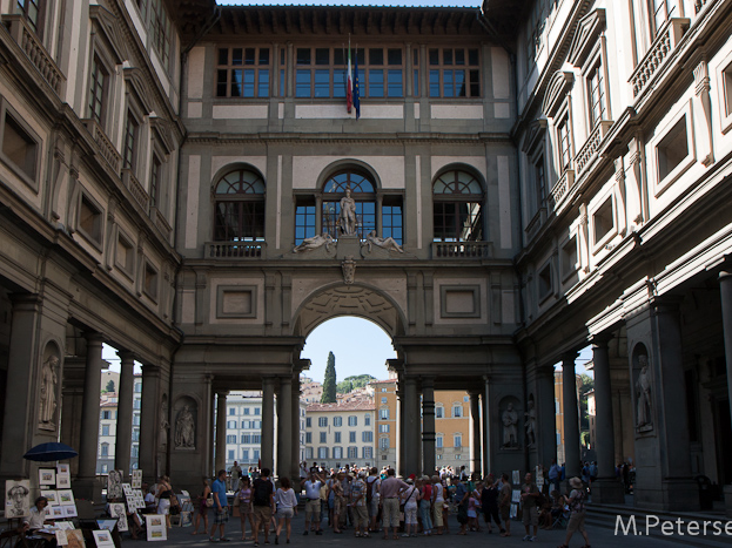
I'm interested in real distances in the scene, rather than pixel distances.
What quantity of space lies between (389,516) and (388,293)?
560 inches

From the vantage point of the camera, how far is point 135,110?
90.5 feet

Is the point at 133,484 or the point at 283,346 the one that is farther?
the point at 283,346

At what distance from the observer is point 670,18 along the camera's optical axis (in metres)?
18.4

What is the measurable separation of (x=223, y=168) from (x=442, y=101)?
9961 mm

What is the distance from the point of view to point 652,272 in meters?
19.7

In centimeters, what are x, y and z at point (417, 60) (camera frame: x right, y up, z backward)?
(230, 952, -3599)

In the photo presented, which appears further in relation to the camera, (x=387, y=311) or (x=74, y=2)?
(x=387, y=311)

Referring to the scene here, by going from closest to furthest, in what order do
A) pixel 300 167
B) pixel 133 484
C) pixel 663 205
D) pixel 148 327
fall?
pixel 663 205 < pixel 133 484 < pixel 148 327 < pixel 300 167

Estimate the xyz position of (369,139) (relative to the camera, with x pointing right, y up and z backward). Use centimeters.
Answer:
(15, 580, -3466)

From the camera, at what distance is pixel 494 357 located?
32.9m

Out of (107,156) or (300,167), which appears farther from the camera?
(300,167)

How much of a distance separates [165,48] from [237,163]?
5546 millimetres

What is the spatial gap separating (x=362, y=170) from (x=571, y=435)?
14.7 meters

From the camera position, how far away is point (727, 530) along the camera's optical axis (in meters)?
14.6

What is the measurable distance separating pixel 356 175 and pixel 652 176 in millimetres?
17127

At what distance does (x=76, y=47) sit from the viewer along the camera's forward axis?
2146cm

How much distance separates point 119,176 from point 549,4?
16.9 meters

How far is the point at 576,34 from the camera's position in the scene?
25.9m

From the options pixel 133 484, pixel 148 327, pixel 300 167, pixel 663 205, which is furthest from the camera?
pixel 300 167

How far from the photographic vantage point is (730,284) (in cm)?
1615

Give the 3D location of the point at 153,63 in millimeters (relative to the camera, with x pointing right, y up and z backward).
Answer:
(-7944, 7856, -30016)

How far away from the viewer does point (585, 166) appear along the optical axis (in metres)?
24.2
